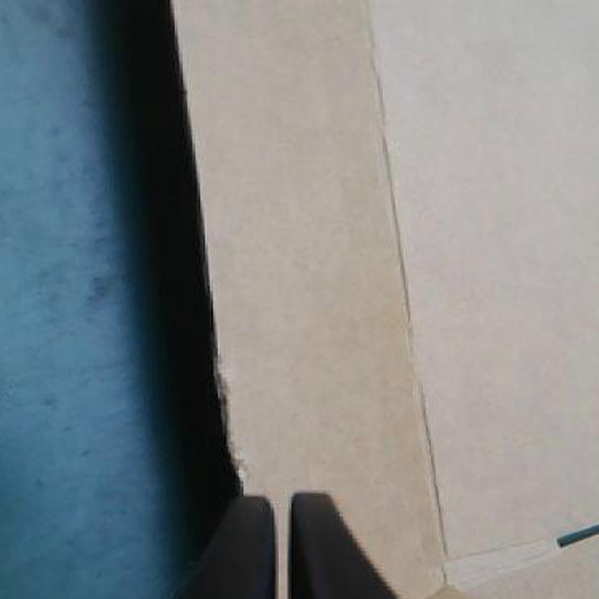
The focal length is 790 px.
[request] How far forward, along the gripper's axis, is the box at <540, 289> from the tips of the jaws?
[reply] 20.6 cm
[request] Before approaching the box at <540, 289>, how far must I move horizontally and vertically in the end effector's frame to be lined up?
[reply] right by 10.7 cm, down by 2.1 cm
